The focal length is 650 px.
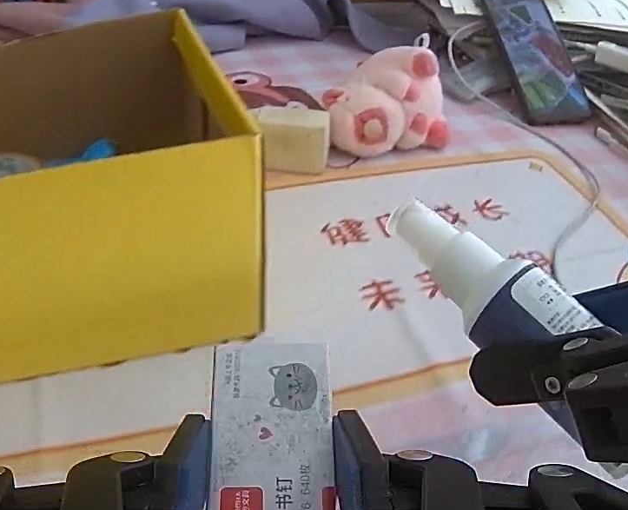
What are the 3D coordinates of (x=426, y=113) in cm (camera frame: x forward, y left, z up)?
(49.5, -8.9, 11.1)

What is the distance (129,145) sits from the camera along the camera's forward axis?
467mm

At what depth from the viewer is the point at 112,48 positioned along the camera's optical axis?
42.0cm

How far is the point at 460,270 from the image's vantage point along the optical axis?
0.207 metres

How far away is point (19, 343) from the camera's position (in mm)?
288

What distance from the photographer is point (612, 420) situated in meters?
0.122

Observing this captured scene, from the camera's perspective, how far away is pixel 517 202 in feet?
1.521

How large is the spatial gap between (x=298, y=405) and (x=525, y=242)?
312 millimetres

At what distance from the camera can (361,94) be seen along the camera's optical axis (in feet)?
1.563

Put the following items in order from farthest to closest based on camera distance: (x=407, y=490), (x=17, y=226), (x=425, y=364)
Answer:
(x=425, y=364)
(x=17, y=226)
(x=407, y=490)

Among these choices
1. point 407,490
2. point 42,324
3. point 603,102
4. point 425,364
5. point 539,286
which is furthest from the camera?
point 603,102

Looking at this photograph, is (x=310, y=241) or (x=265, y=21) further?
(x=265, y=21)

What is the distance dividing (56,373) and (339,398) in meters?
0.143

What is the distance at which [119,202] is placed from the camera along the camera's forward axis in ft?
0.862

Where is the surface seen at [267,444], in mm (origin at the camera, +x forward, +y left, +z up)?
(142, 10, -43)

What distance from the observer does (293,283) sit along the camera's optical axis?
37.7 centimetres

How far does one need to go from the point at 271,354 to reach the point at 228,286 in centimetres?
15.8

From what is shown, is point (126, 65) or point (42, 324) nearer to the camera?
point (42, 324)

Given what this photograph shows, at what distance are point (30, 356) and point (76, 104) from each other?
0.698 feet

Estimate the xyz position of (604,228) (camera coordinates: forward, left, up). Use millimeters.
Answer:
(444, -215, 21)

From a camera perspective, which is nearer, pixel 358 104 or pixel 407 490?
pixel 407 490

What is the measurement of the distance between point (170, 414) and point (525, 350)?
7.11 inches

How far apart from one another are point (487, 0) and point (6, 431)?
1.907ft
